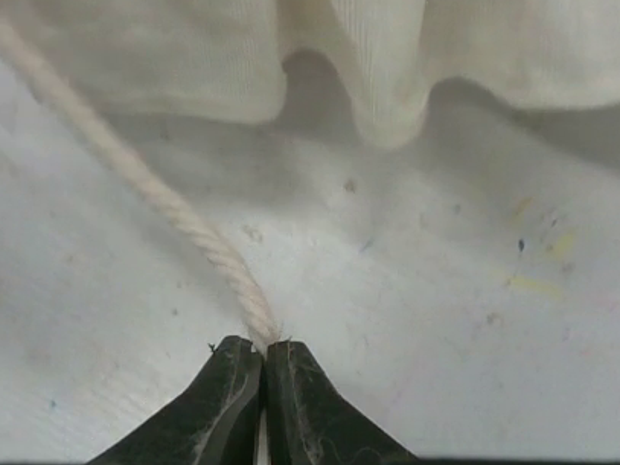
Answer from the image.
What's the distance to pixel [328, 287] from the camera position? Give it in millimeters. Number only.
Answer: 269
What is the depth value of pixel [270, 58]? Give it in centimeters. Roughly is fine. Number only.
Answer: 18
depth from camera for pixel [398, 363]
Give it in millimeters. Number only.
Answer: 263
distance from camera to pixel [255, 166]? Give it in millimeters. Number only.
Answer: 278
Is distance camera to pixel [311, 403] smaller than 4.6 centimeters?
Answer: no
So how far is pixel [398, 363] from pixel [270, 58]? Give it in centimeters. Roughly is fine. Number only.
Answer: 14
